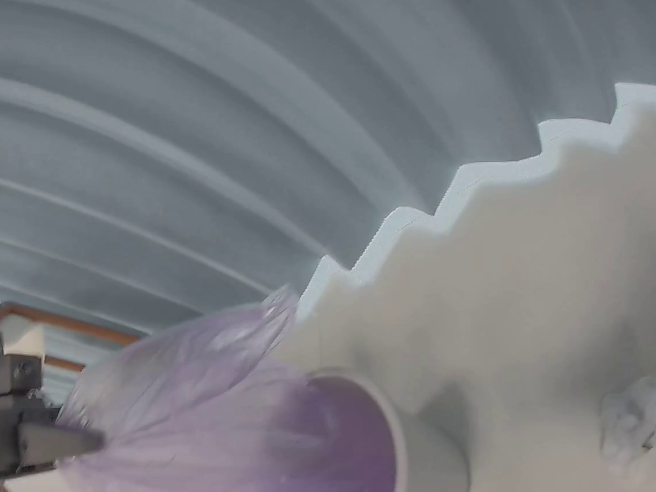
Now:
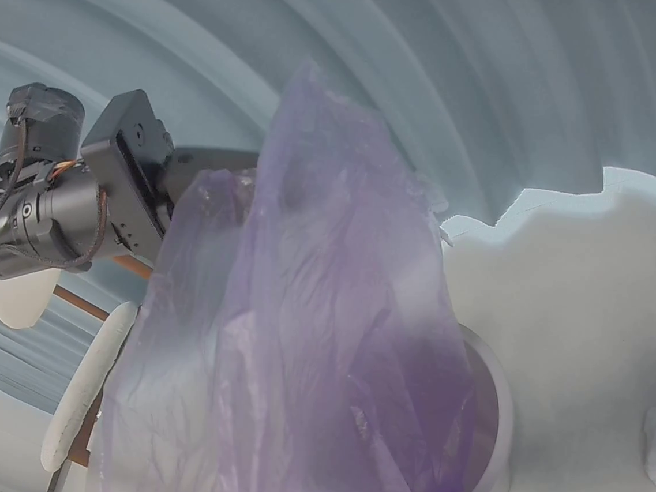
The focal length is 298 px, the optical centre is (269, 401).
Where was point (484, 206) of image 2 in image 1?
[419, 199]
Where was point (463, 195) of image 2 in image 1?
[396, 190]
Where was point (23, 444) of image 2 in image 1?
[54, 485]
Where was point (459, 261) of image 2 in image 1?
[407, 256]
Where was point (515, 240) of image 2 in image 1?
[459, 224]
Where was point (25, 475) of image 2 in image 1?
out of view
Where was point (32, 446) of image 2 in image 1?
[62, 484]
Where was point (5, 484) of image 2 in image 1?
out of view
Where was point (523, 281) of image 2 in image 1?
[469, 270]
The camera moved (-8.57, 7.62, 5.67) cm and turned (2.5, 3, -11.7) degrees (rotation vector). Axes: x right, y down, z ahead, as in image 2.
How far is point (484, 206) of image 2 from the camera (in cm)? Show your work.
Match in image 1: (419, 199)
Lens distortion: too large to triangulate
Depth ≈ 42.1 cm
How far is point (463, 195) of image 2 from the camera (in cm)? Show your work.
Match in image 1: (396, 190)
Lens distortion: too large to triangulate
Depth ≈ 44.2 cm
